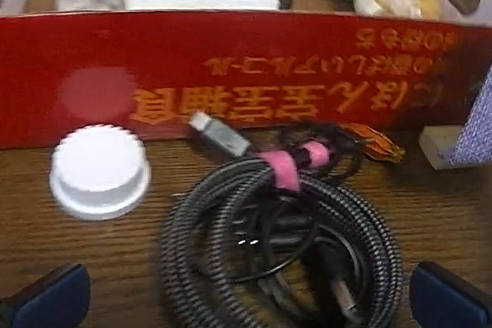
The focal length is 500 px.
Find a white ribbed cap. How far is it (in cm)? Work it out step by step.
Location: (98, 180)
Edge pixels: (51, 172), (149, 172)
Size in the image = 149 - 51 = 98 px
True size: about 4.0 cm
Depth = focal length * true size / size in the image = 500 * 4.0 / 98 = 20.4 cm
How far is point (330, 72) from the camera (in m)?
0.218
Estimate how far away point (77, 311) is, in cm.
12.4
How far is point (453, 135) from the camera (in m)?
0.250
